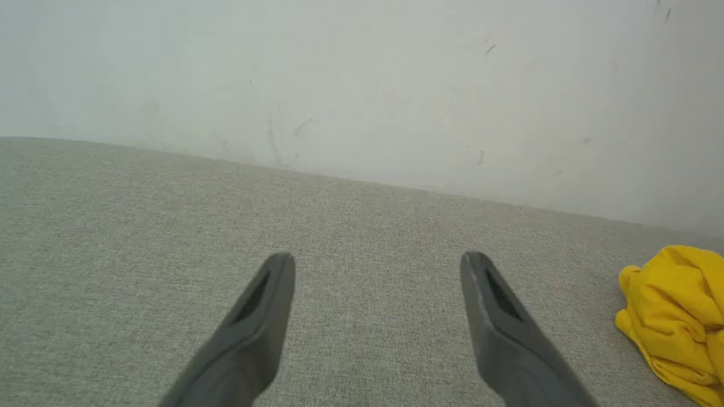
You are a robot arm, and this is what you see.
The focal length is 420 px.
Estimate the camera's range to the surface at (309, 123). No need to be exact. Answer in a sentence.

Along the camera's viewing axis, the surface at (309, 123) is 20 inches out.

Report the depth value at the surface at (640, 121). No need to be exact. Answer in a sentence.

The image puts the surface at (640, 121) at a depth of 19 inches.

Judging by depth only, is the surface at (332, 371) nearer to the viewer than the surface at (501, 292)?

No.

What's the extra depth of the surface at (705, 147) beyond the surface at (717, 358)? No need to be exact. Answer in a sentence.

The extra depth of the surface at (705, 147) over the surface at (717, 358) is 12 inches.

